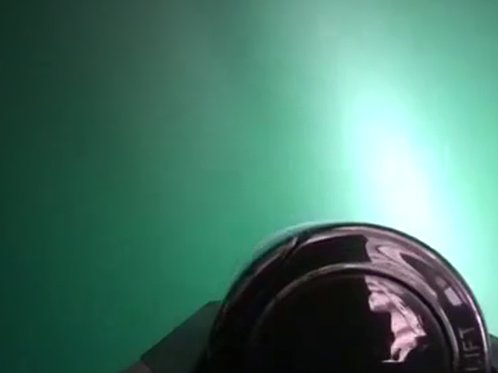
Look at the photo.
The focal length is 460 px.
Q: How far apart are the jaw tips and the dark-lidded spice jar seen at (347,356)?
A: 1.4 inches
